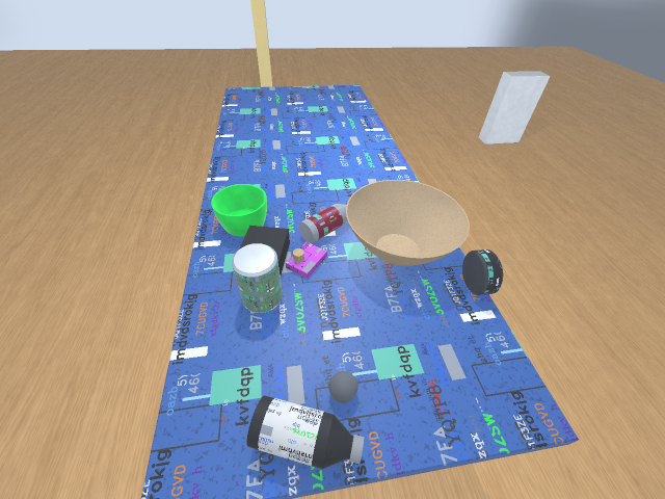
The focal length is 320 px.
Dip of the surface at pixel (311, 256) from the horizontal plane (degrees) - 0°
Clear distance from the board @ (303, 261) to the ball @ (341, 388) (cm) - 21cm
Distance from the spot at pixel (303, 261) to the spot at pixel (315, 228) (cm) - 8cm
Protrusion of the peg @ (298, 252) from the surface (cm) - 2cm
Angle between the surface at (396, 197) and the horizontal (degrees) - 57°
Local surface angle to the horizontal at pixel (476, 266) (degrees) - 90°
